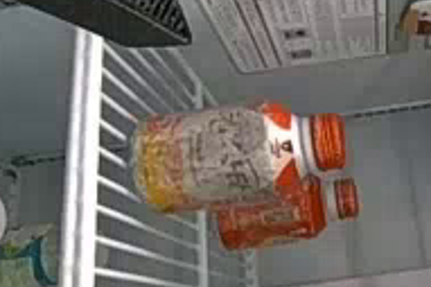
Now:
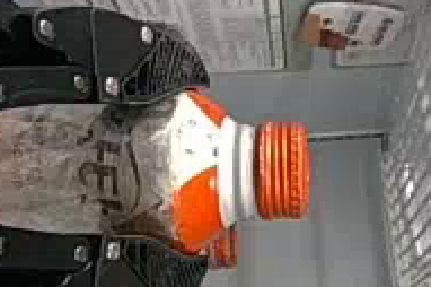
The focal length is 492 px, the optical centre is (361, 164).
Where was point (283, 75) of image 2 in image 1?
[384, 58]
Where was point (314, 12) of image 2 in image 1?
[414, 8]
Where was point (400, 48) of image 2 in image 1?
out of view
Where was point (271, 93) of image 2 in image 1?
[373, 73]
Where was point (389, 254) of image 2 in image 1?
out of view
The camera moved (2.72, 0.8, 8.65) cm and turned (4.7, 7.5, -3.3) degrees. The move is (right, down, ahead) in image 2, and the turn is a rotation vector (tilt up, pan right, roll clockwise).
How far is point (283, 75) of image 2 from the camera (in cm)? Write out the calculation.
In image 1: (384, 58)
Lens distortion: small
Corrected for the turn = (384, 58) rotated by (-4.7, -7.5, 3.3) degrees = (324, 99)
Disparity in x = 324 − 283 = 41 px
Pixels from centre = 324 − 361 = -37 px
Depth = (focal length × move right − pixels from centre × move ahead) / disparity = (492 × 2.72 − (-37) × 8.65) / 41 = (1338.24 − (-320.05)) / 41 = 1658.29 / 41 = 40.4 cm
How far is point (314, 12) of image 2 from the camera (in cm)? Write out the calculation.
In image 1: (414, 8)
Lens distortion: small
Corrected for the turn = (414, 8) rotated by (-4.7, -7.5, 3.3) degrees = (356, 54)
Disparity in x = 356 − 314 = 42 px
Pixels from centre = 356 − 361 = -5 px
Depth = (focal length × move right − pixels from centre × move ahead) / disparity = (492 × 2.72 − (-5) × 8.65) / 42 = (1338.24 − (-43.25)) / 42 = 1381.49 / 42 = 32.9 cm
